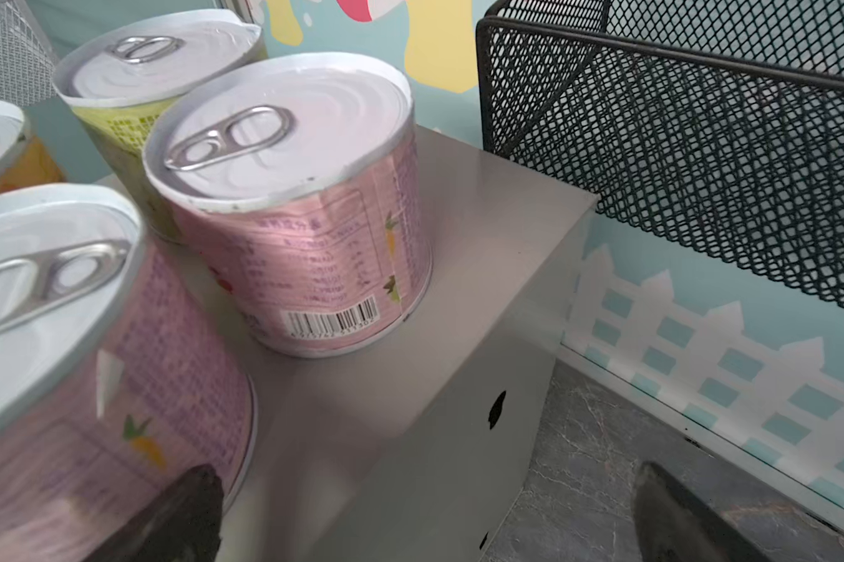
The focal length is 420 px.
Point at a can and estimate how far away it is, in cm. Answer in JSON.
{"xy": [280, 158], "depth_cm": 10.7}
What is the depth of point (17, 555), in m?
0.076
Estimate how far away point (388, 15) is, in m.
0.457
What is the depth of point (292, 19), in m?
0.562
